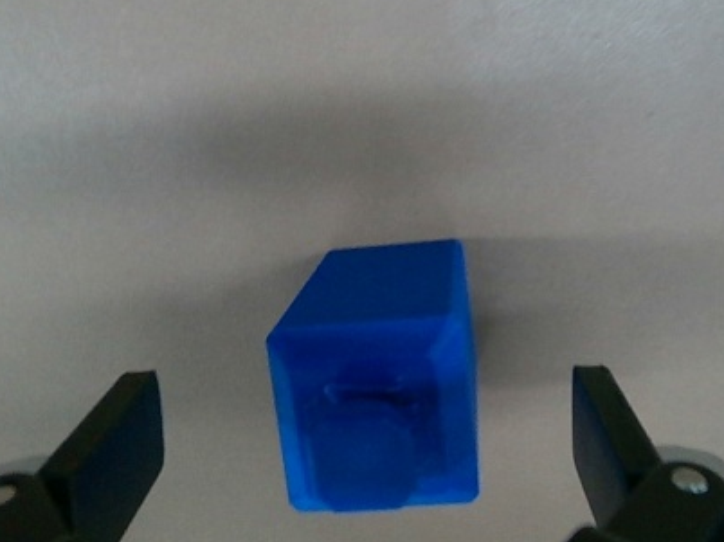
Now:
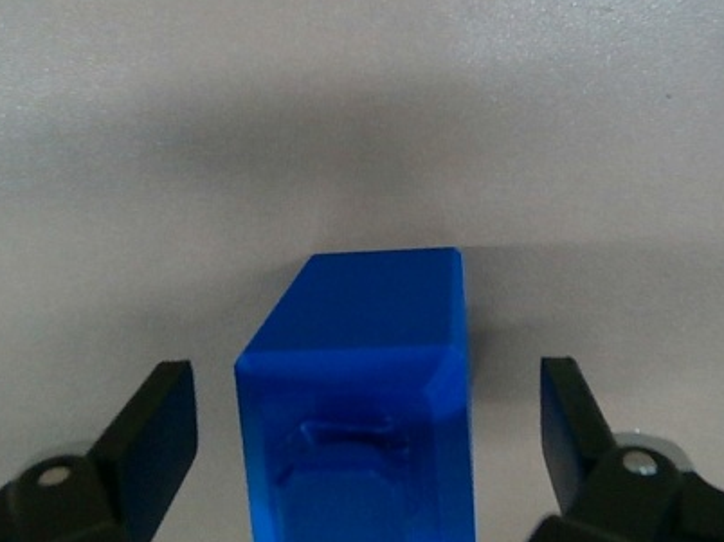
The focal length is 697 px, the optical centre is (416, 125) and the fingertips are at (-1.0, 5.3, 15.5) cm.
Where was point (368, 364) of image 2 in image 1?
[381, 338]
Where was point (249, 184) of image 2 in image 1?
[273, 186]
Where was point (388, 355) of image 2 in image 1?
[398, 330]
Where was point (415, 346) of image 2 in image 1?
[421, 318]
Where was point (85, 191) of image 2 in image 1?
[128, 188]
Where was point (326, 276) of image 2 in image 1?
[343, 266]
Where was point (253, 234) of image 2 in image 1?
[276, 230]
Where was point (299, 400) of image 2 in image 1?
[323, 367]
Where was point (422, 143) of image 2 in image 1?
[430, 151]
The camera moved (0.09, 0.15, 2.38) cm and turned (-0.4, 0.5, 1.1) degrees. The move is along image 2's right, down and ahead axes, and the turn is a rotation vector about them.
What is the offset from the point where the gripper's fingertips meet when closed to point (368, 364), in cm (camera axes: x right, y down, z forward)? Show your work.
In image 1: (381, 338)
Lens distortion: small
Corrected for the turn = (381, 338) rotated by (0.4, -0.5, -1.1) degrees = (379, 333)
Shift in y = 333 - 364 = -31 px
Pixels from centre = 333 - 125 = 208 px
Depth = (focal length × move down - pixels from centre × move ahead) / shift = (697 × 0.15 - 208 × 2.38) / (-31) = (104.55 - 495.04) / (-31) = -390.49 / (-31) = 12.6 cm
Right of the camera = (x - centre x) × depth / focal length = (368 - 416) × 12.6 / 697 = -0.9 cm
Down from the camera = (y - centre y) × depth / focal length = (364 - 125) × 12.6 / 697 = 4.3 cm
From the fingertips = (right, down, depth) - fingertips = (-0.9, 4.3, 12.6) - (-1.0, 5.3, 15.5) = (0.1, -1.0, -2.9) cm
Would the fingertips close on that exact spot? maybe
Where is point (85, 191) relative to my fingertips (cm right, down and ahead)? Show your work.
In image 1: (128, 188)
Lens distortion: small
Corrected for the turn = (128, 188) rotated by (0.4, -0.5, -1.1) degrees = (122, 189)
Shift in x = 122 - 85 = 37 px
Pixels from centre = 122 - 416 = -294 px
Depth = (focal length × move right - pixels from centre × move ahead) / shift = (697 × 0.09 - (-294) × 2.38) / 37 = (62.73 - (-699.72)) / 37 = 762.45 / 37 = 20.6 cm
Right of the camera = (x - centre x) × depth / focal length = (85 - 416) × 20.6 / 697 = -9.8 cm
Down from the camera = (y - centre y) × depth / focal length = (191 - 125) × 20.6 / 697 = 2.0 cm
From the fingertips = (right, down, depth) - fingertips = (-9.8, 2.0, 20.6) - (-1.0, 5.3, 15.5) = (-8.8, -3.3, 5.1) cm
Would the fingertips close on that exact spot? no
